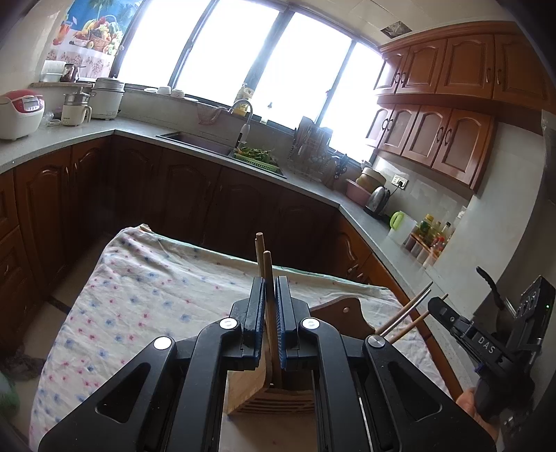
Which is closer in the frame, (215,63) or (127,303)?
(127,303)

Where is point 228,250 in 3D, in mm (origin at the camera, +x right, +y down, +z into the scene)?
(-247, 138, 1343)

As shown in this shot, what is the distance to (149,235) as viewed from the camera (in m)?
0.403

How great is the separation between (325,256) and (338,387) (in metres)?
1.215

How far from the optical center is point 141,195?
111.3 centimetres

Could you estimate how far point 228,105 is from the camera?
1511 millimetres

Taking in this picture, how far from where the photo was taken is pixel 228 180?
3.702 ft

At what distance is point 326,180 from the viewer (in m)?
1.557

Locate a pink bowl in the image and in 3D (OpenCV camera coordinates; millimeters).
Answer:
(358,195), at (687, -250, 1508)

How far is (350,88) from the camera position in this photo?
154.6 centimetres

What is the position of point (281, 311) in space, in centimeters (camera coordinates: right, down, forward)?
(0.6, 3.6, 8.8)

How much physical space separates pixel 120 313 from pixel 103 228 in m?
1.309

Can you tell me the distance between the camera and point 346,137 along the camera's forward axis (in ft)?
5.745

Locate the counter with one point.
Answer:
(63, 139)

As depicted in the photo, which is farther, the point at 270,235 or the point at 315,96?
the point at 315,96

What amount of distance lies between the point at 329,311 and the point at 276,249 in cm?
117.3

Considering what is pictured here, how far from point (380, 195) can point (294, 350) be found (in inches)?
57.96

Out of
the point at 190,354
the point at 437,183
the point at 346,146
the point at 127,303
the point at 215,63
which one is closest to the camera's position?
the point at 190,354

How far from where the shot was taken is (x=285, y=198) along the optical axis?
1198 millimetres
